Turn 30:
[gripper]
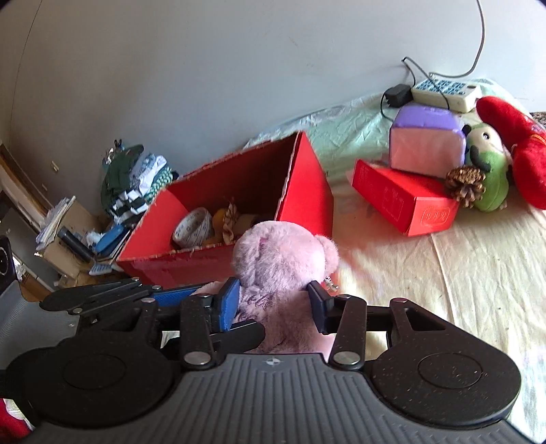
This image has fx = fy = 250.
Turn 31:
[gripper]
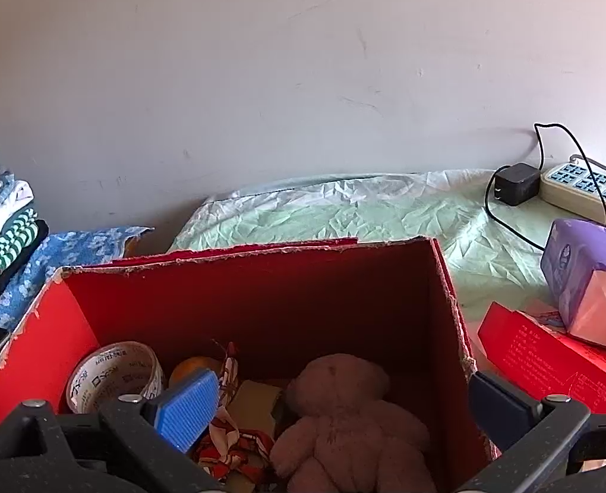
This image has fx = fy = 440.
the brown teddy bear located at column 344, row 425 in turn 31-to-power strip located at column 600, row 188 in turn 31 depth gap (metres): 0.228
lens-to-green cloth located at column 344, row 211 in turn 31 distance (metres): 0.596
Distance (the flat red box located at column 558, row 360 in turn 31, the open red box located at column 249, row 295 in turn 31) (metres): 0.219
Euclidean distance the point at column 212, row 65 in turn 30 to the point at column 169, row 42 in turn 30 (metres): 0.170
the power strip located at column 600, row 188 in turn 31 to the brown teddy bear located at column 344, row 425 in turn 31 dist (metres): 0.475
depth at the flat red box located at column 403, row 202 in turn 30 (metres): 0.240
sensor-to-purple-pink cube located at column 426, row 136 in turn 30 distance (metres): 0.248
